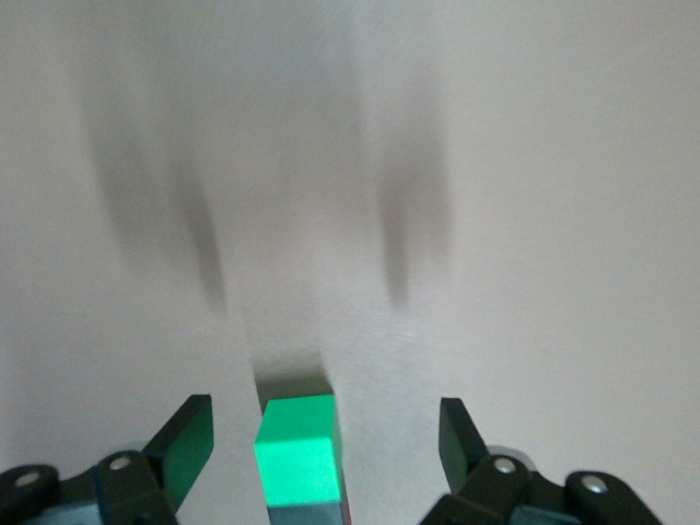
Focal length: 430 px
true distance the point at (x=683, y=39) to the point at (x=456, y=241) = 12.6 cm.
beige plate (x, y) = No beige plate in this image.
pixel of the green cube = (x=295, y=452)
